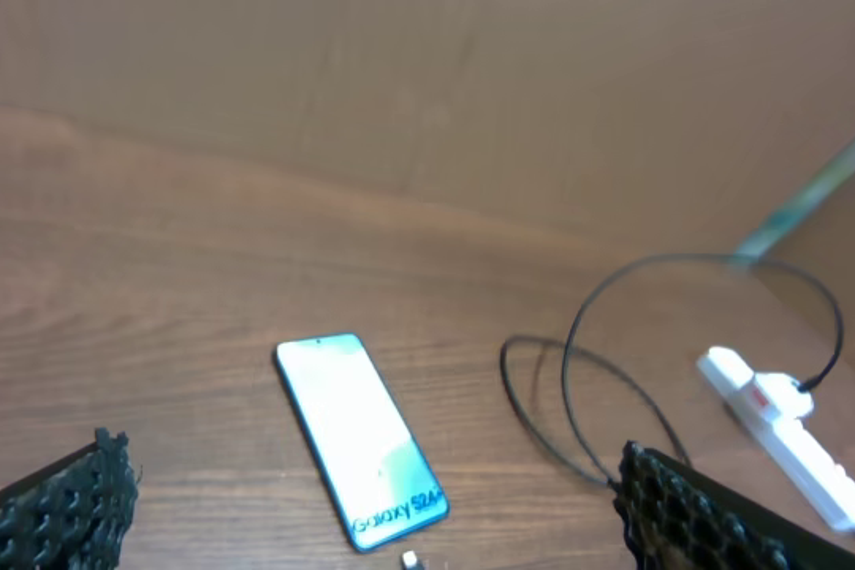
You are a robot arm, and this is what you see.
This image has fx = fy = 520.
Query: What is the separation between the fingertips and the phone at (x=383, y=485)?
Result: About 26.2 centimeters
